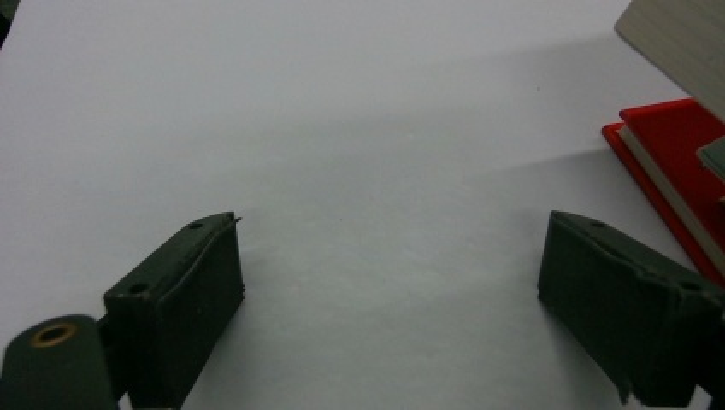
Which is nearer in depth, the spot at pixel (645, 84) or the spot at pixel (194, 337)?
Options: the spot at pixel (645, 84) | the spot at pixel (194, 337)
the spot at pixel (194, 337)
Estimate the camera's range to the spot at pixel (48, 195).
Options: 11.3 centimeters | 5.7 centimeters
11.3 centimeters
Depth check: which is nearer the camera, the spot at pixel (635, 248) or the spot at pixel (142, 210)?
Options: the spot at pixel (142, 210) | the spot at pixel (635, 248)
the spot at pixel (635, 248)
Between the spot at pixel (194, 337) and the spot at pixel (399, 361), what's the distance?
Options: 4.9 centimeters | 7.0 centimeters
4.9 centimeters
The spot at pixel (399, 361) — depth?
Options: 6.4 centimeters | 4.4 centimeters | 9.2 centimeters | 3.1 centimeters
9.2 centimeters
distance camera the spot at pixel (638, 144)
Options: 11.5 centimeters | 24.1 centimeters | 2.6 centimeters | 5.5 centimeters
11.5 centimeters
